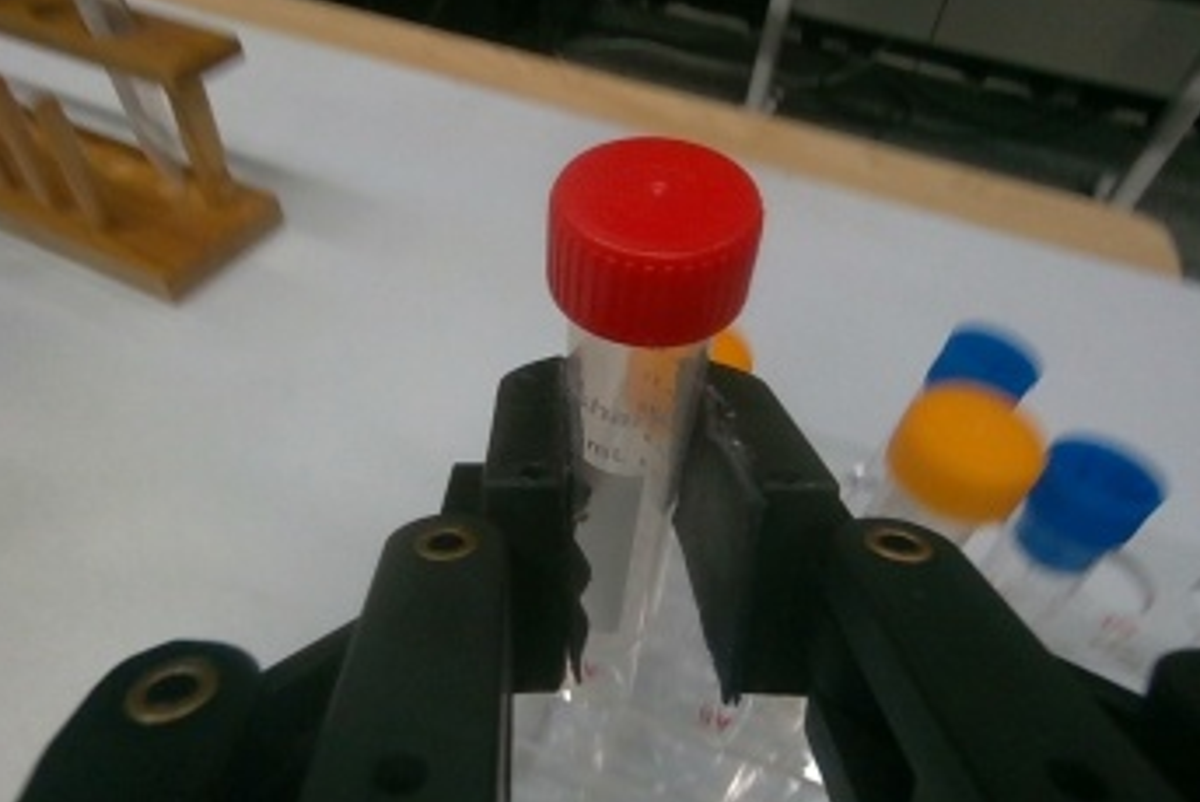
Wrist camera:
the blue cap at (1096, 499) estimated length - 22 mm
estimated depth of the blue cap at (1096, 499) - 115 mm
